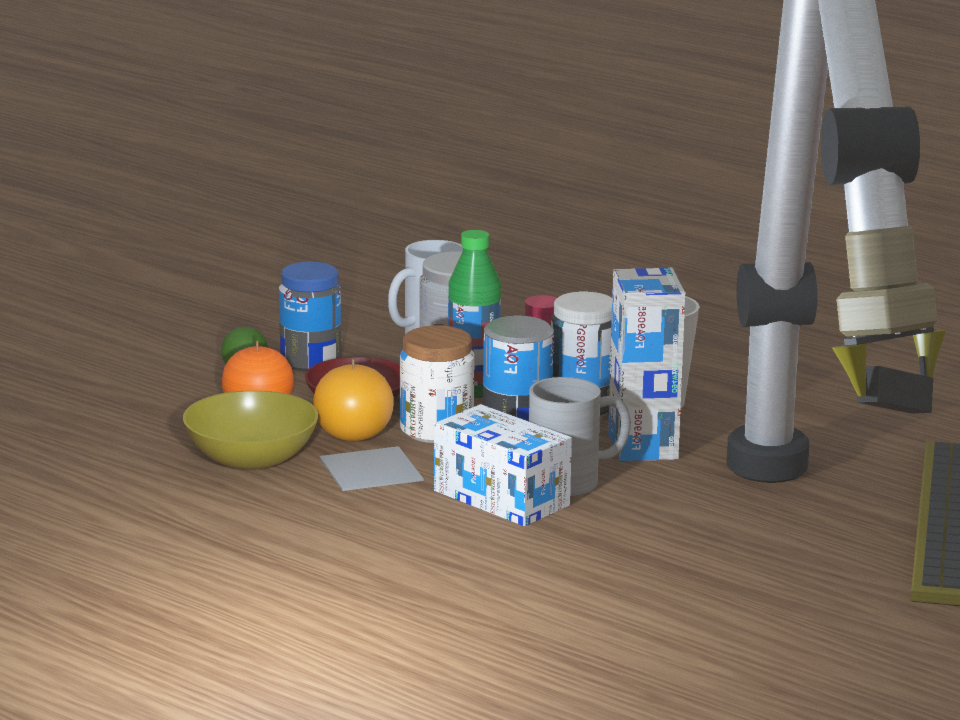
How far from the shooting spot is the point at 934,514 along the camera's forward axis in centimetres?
271.7

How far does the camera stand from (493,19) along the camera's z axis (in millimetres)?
4537

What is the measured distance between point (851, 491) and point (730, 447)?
0.132 meters

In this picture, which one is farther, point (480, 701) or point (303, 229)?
point (303, 229)

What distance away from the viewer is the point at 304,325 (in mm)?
3065

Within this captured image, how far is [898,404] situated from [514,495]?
1.707 feet

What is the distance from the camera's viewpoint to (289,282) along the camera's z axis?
3.057m

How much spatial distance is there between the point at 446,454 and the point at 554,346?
25.1 cm

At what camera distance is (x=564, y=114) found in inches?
158.89

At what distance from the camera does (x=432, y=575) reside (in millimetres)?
2616

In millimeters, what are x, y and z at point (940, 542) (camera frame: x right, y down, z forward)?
(443, 176, 2657)

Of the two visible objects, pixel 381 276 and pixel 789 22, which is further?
pixel 381 276

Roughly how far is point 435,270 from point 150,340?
36.1 cm

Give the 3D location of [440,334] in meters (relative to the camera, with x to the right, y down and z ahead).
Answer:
(-0.042, -0.027, 2.907)

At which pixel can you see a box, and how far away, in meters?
(502,464), 2.716 meters

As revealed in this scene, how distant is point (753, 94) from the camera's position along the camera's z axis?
163.18 inches

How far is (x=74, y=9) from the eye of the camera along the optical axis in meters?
4.565

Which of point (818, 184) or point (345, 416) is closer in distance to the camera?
point (345, 416)
